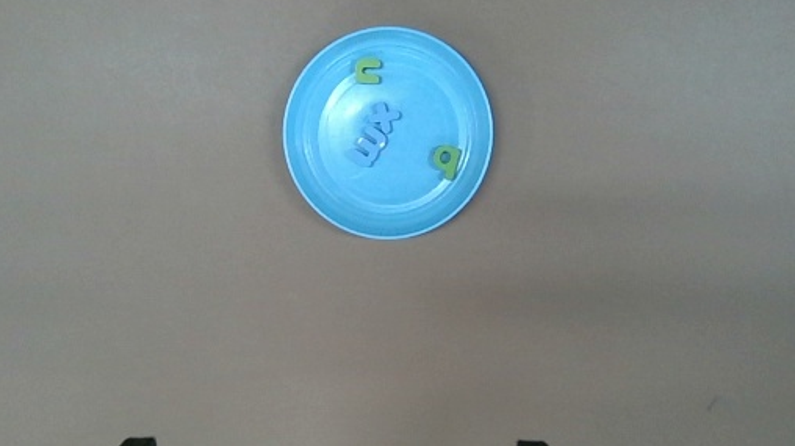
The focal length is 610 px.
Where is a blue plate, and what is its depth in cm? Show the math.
Pixel: (388, 130)
Edge pixels: (388, 27), (388, 238)
Size in pixels = 238 - 27 = 211 px
Physical size ≈ 19.8 cm
Depth = focal length · physical size / size in pixels = 610 · 19.8 / 211 = 57.2 cm
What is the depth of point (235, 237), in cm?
62.5
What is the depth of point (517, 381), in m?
0.644
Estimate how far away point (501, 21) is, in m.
0.575
